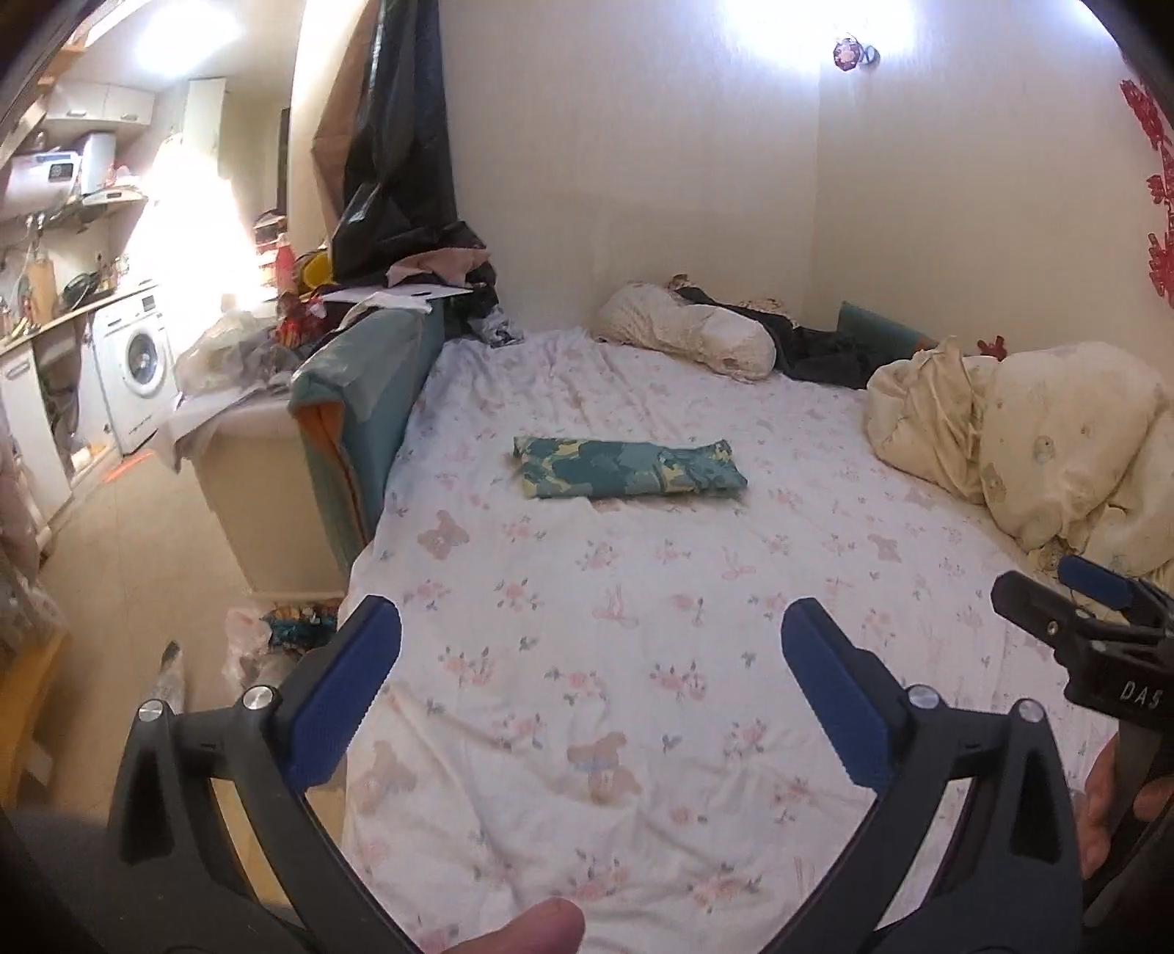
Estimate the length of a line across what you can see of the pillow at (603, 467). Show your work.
Physical size ≈ 32.4 cm
Edges: (521, 467), (736, 469)
Apparent size = √((736 - 521)² + (469 - 467)²) = 215 px
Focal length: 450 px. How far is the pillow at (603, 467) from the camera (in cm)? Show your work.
Distance from the camera = focal length · physical size / apparent size = 450 · 32.4 / 215 = 67.8 cm
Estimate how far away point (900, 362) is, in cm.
93.2
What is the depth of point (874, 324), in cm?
130.7
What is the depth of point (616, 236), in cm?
149.9
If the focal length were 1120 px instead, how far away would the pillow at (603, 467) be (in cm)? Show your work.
Distance from the camera = focal length · physical size / apparent size = 1120 · 32.4 / 215 = 168.8 cm
